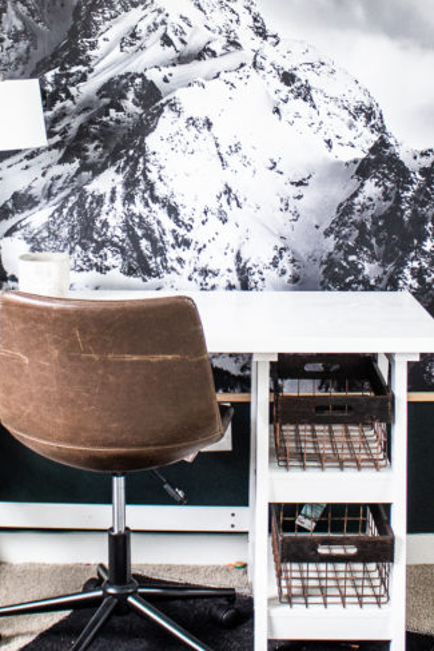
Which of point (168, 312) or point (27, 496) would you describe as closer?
point (168, 312)

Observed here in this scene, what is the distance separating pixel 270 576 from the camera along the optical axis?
2.39m

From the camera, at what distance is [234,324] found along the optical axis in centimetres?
221

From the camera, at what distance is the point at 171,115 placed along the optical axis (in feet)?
8.30

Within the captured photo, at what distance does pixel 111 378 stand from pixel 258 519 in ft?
1.82

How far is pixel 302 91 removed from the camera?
2.52 metres

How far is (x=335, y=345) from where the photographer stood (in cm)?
214

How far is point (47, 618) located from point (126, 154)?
119 cm

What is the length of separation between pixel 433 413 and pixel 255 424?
665 millimetres

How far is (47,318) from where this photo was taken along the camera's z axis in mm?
1904

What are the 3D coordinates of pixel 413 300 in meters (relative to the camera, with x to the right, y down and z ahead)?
(0.51, -0.07, 2.55)

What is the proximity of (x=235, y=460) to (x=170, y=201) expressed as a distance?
2.41 ft

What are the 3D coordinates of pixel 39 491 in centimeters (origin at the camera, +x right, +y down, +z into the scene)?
(-50, 45, 275)

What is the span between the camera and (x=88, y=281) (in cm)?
261

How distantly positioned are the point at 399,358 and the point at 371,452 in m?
0.30

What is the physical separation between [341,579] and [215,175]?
1059 millimetres

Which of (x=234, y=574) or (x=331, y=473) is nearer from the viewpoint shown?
(x=331, y=473)

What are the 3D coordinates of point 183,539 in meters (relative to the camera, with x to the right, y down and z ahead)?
(-0.10, 0.58, 2.77)

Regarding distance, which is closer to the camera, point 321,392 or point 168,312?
point 168,312

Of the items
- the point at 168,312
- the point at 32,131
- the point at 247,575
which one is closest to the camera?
the point at 168,312

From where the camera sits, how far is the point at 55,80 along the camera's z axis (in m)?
2.50

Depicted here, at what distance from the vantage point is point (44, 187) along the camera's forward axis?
2.57 m

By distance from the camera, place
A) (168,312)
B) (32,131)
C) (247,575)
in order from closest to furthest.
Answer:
(168,312)
(32,131)
(247,575)
